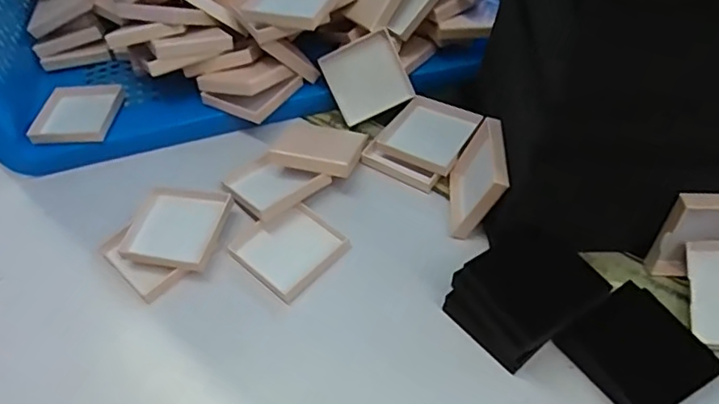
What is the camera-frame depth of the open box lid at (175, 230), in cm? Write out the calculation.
Opposite edges: (118, 252), (232, 199)
Physical size across the line of sight ≈ 10.9 cm
Size in pixels = √((232 - 118)² + (252 - 199)²) = 126 px
Focal length ≈ 550 px
Distance = focal length × physical size / size in pixels = 550 × 10.9 / 126 = 47.6 cm
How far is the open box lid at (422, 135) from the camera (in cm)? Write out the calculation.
Opposite edges: (375, 140), (482, 117)
Physical size across the line of sight ≈ 10.4 cm
Size in pixels = √((482 - 375)² + (140 - 117)²) = 109 px
Distance = focal length × physical size / size in pixels = 550 × 10.4 / 109 = 52.5 cm
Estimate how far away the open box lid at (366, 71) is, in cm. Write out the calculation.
Opposite edges: (331, 92), (400, 59)
Physical size across the line of sight ≈ 7.9 cm
Size in pixels = √((400 - 331)² + (92 - 59)²) = 76 px
Distance = focal length × physical size / size in pixels = 550 × 7.9 / 76 = 57.2 cm
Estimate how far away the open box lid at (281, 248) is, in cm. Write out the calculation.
Opposite edges: (319, 216), (256, 279)
Physical size across the line of sight ≈ 7.6 cm
Size in pixels = √((319 - 256)² + (279 - 216)²) = 89 px
Distance = focal length × physical size / size in pixels = 550 × 7.6 / 89 = 47.0 cm
